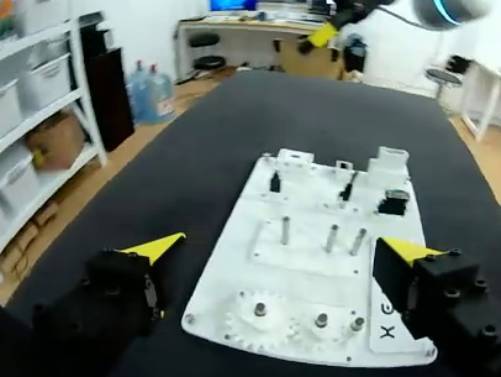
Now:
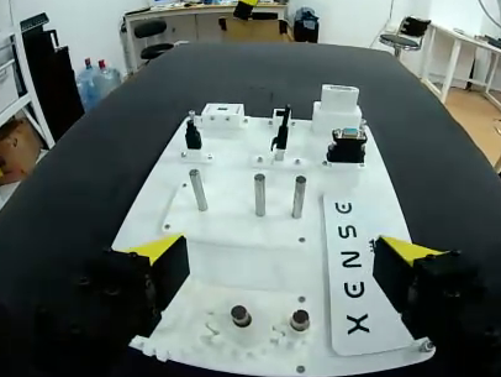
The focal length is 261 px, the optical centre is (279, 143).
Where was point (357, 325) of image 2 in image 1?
[386, 333]
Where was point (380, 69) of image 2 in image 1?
[426, 123]
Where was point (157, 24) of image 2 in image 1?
[211, 36]
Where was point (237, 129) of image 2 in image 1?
[307, 176]
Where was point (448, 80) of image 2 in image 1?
[486, 119]
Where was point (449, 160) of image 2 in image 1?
[471, 216]
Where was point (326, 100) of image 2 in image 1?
[381, 159]
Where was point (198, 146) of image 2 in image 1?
[278, 190]
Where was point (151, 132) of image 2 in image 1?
[230, 166]
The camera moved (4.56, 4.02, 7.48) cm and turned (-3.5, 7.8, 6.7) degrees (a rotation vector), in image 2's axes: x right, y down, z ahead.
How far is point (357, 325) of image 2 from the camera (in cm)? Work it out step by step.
In image 1: (386, 333)
Lens distortion: too large to triangulate
Depth by eye ≈ 13.5 cm
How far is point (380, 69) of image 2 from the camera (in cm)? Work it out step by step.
In image 1: (426, 123)
Lens distortion: too large to triangulate
Depth by eye ≈ 59.6 cm
